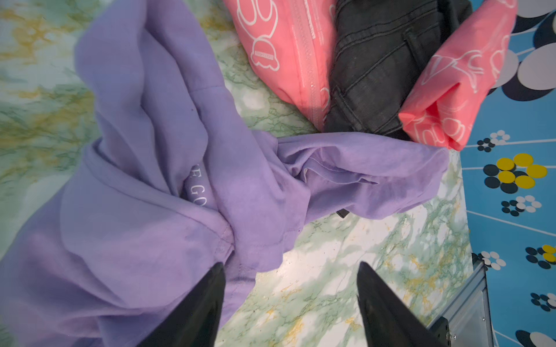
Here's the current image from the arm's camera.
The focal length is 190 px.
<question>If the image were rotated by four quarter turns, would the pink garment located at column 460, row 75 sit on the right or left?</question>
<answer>right</answer>
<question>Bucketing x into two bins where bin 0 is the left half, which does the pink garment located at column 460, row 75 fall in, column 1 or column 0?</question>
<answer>column 1</answer>
